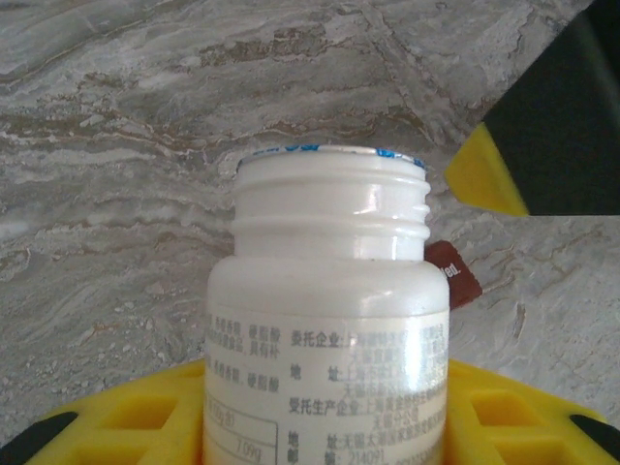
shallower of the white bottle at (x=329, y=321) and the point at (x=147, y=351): the white bottle at (x=329, y=321)
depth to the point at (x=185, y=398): 6.8cm
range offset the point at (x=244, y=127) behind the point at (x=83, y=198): 4.3cm
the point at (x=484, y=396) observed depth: 6.8cm
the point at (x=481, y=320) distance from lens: 23.2cm
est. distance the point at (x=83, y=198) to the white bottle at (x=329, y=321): 24.4cm
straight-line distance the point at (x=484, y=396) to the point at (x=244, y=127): 25.8cm
